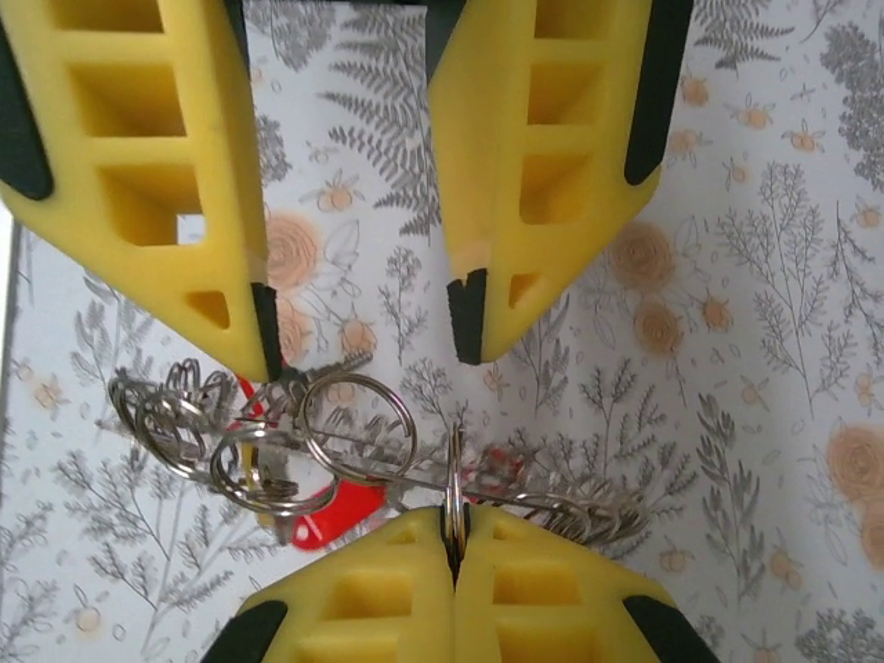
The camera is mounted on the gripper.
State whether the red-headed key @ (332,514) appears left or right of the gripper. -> Left
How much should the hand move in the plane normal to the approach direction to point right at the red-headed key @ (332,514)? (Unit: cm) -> Left 5.1 cm; down 10.3 cm
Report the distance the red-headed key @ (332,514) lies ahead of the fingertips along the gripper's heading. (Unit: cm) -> 11.3 cm
